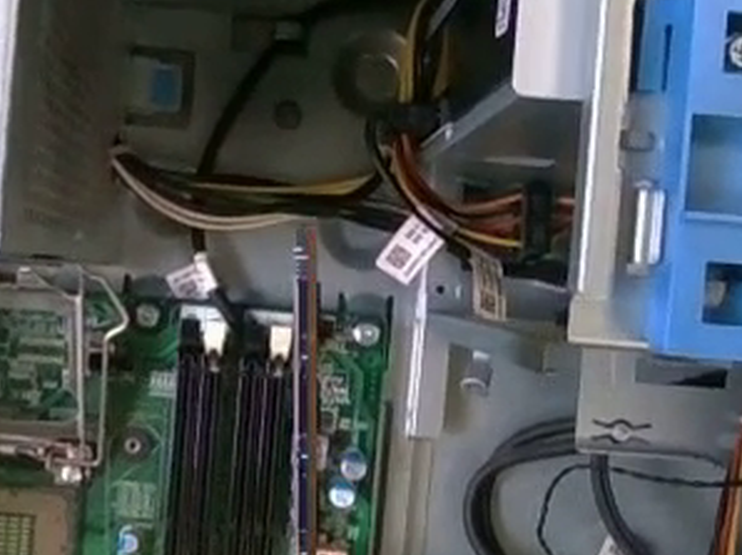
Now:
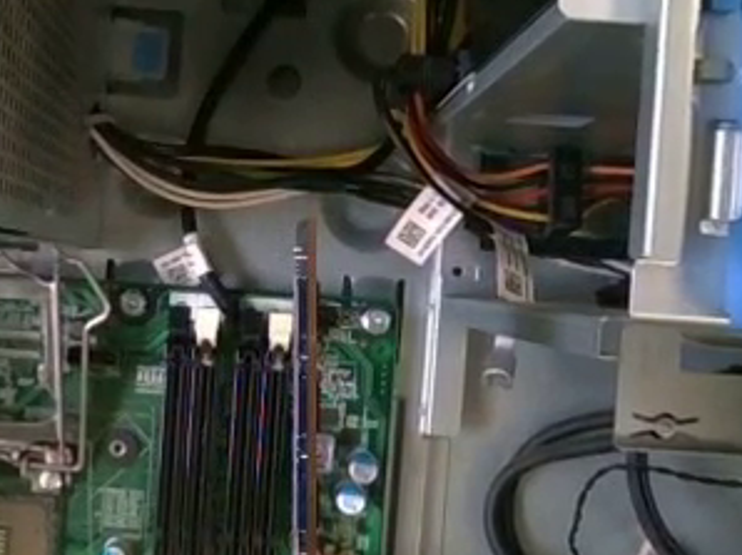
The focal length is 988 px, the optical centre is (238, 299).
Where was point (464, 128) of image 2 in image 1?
[447, 164]
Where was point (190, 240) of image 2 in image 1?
[200, 258]
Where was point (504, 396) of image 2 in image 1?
[481, 403]
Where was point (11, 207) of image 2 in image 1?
[51, 237]
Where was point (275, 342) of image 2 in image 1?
[275, 352]
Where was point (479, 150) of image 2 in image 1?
[462, 181]
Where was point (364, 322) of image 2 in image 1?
[356, 334]
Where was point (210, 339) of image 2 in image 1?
[217, 349]
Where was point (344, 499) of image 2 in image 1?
[336, 493]
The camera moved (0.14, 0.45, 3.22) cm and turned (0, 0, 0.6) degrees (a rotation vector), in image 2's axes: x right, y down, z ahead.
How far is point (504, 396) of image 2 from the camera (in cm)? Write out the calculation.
In image 1: (481, 403)
Lens distortion: small
Corrected for the turn = (481, 403) rotated by (0, 0, -0.6) degrees = (482, 400)
Shift in x = 482 - 504 = -22 px
Pixels from centre = 482 - 238 = 244 px
Depth = (focal length * move right - pixels from centre * move ahead) / shift = (988 * 0.14 - 244 * 3.22) / (-22) = (138.32 - 785.68) / (-22) = -647.36 / (-22) = 29.4 cm
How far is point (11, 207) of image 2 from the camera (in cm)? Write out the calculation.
In image 1: (51, 237)
Lens distortion: small
Corrected for the turn = (51, 237) rotated by (0, 0, -0.6) degrees = (50, 239)
Shift in x = 50 - 11 = 39 px
Pixels from centre = 50 - 238 = -188 px
Depth = (focal length * move right - pixels from centre * move ahead) / shift = (988 * 0.14 - (-188) * 3.22) / 39 = (138.32 - (-605.36)) / 39 = 743.68 / 39 = 19.1 cm
